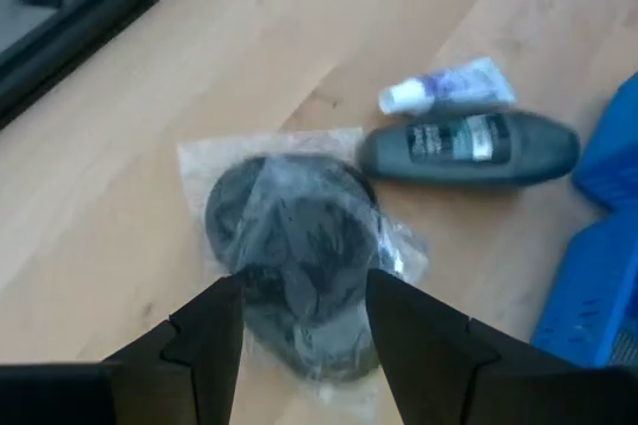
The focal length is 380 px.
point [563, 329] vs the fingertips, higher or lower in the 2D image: lower
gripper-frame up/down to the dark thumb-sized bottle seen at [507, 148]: up 0.9 inches
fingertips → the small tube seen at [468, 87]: 7.6 inches
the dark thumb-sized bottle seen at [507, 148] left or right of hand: right
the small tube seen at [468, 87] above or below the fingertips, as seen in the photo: above
